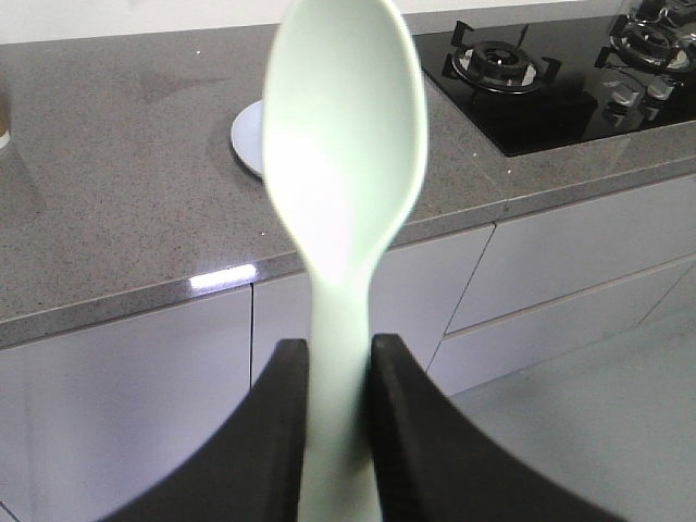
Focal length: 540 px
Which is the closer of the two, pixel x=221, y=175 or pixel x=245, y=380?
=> pixel x=221, y=175
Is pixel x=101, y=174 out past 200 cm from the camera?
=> no
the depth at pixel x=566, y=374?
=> 157.6 cm
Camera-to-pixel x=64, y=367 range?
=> 66.1 cm
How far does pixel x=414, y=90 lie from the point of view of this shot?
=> 13.4 cm
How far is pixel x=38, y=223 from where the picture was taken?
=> 65.5 cm
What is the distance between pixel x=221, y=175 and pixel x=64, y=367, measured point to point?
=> 31.0 cm
